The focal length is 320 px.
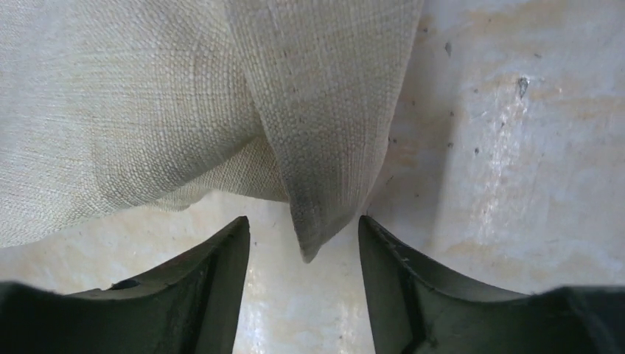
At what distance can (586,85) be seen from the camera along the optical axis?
10.9cm

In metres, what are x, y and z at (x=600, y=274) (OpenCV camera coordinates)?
(0.115, 0.038, 0.125)

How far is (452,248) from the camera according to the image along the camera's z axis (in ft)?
0.46

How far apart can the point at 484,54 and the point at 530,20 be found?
0.054 feet

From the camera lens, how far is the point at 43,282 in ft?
0.86

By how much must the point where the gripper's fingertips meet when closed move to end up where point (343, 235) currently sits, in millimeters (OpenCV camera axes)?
(19, 7, 8)

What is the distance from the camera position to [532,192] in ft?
0.41

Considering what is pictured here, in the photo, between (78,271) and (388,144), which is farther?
(78,271)

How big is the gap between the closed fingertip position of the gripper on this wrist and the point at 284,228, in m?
0.02

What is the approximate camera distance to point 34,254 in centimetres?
25.3

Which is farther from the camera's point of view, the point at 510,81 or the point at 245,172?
the point at 245,172

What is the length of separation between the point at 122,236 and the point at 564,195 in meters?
0.24

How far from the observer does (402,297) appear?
0.268 ft

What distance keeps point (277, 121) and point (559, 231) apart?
4.66 inches

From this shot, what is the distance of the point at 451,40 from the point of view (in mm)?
117

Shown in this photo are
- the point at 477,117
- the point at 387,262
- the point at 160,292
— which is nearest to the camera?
the point at 160,292

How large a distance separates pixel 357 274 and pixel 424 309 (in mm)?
98

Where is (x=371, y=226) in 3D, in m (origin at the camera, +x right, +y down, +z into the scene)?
(0.024, 0.019, 0.128)

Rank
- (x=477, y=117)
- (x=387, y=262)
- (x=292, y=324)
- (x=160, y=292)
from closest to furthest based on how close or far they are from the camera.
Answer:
(x=160, y=292) → (x=387, y=262) → (x=477, y=117) → (x=292, y=324)

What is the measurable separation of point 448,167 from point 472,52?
45mm

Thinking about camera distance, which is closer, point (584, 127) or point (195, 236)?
point (584, 127)

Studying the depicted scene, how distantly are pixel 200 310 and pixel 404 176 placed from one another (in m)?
0.10

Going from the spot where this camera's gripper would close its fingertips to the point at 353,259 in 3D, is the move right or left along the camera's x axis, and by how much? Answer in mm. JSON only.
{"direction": "right", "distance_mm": 24}

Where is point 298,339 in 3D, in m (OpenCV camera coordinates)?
(-0.008, 0.095, 0.189)

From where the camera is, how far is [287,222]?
0.17 metres

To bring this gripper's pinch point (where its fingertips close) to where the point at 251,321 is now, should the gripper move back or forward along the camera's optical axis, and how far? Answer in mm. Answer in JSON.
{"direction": "forward", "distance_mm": 48}

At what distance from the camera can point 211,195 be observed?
0.17m
